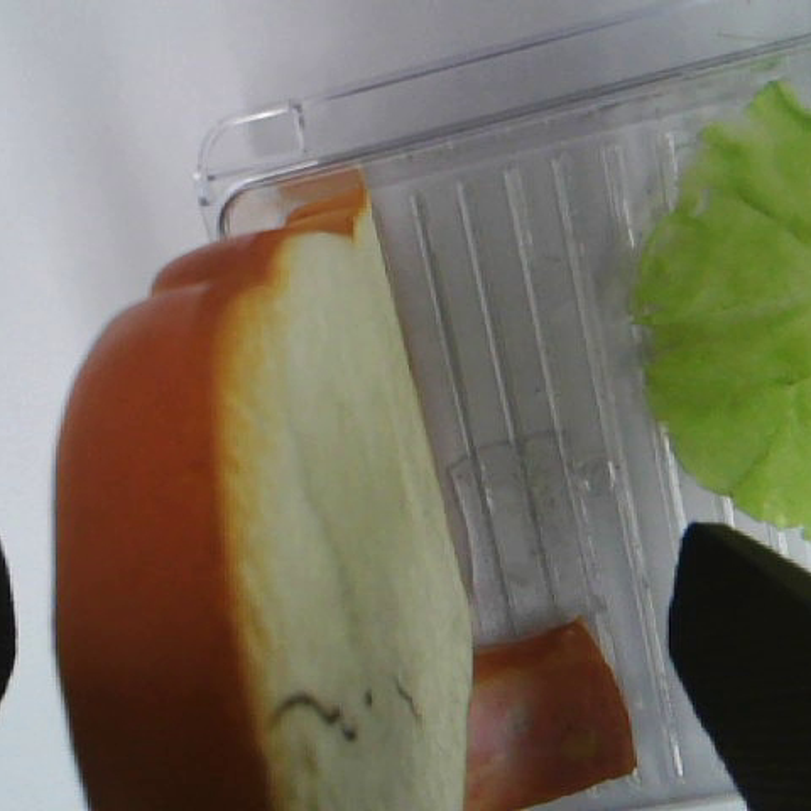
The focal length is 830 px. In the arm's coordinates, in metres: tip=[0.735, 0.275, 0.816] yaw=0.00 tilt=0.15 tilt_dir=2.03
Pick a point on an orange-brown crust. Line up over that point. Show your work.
Orange-brown crust: pixel (147, 642)
Spot straight below the gripper: (341, 587)
Offset right in the image ≈ -0.014 m
Offset up in the image ≈ 0.018 m (as if seen from straight overhead; perspective puts the point's pixel below the landing spot)
Image right, in the arm's axes = (cos(yaw), sin(yaw)) = (cos(0.00), sin(0.00)) = (1.000, 0.000)
Image up, in the arm's axes = (-sin(yaw), cos(yaw)) = (0.000, 1.000)
Move = offset right × image right + offset up × image up = -0.014 × (1.000, 0.000) + 0.018 × (0.000, 1.000) = (-0.014, 0.018) m
New position = tip + move = (0.735, 0.275) + (-0.014, 0.018) = (0.721, 0.293) m
Length of the move = √((-0.014)² + 0.018²) = 0.023 m
Lined up already (within 0.02 m)? 0.023 ≥ 0.02, so no
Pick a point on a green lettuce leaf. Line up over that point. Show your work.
Green lettuce leaf: pixel (759, 294)
Spot straight below the gripper: (341, 587)
Offset right in the image ≈ 0.084 m
Offset up in the image ≈ 0.035 m
Image right, in the arm's axes = (cos(yaw), sin(yaw)) = (cos(0.00), sin(0.00)) = (1.000, 0.000)
Image up, in the arm's axes = (-sin(yaw), cos(yaw)) = (0.000, 1.000)
Move = offset right × image right + offset up × image up = 0.084 × (1.000, 0.000) + 0.035 × (0.000, 1.000) = (0.084, 0.035) m
New position = tip + move = (0.735, 0.275) + (0.084, 0.035) = (0.819, 0.310) m
Length of the move = √(0.084² + 0.035²) = 0.091 m
Lined up already (within 0.02 m)? 0.091 ≥ 0.02, so no
